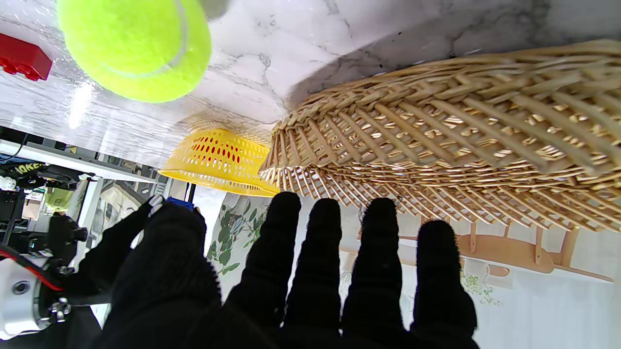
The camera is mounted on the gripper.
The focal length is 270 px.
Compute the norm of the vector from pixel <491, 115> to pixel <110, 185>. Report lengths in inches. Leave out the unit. 126.6
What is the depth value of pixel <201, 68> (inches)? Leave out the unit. 5.4
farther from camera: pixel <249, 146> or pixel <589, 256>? pixel <589, 256>
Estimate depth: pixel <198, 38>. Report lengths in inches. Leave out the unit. 5.0
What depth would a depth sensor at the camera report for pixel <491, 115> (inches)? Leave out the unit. 4.5
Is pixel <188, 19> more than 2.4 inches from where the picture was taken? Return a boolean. true
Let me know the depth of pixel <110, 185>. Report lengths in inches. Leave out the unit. 103.2
